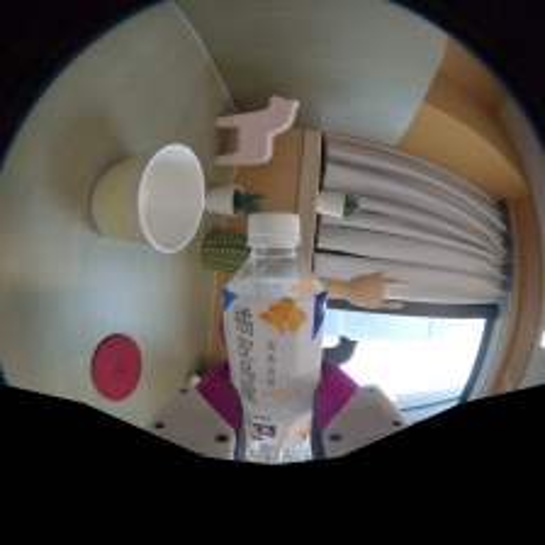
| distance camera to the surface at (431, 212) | 657 mm |
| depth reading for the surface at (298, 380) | 97 mm |
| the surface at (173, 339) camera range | 308 mm |
